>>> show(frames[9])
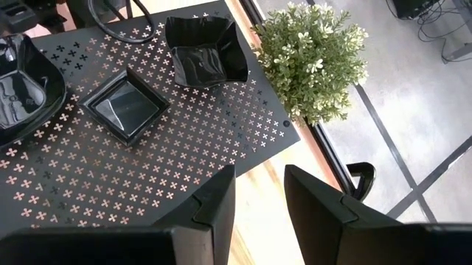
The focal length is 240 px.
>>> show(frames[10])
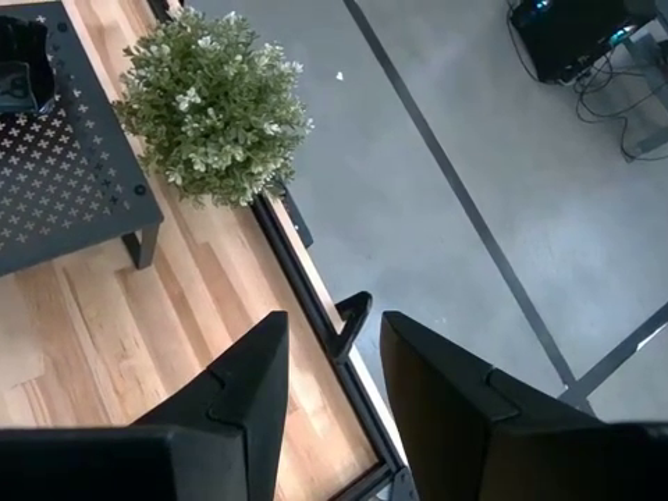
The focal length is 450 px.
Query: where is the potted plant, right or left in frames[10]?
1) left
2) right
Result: 1)
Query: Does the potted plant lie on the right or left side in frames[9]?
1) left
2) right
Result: 2)
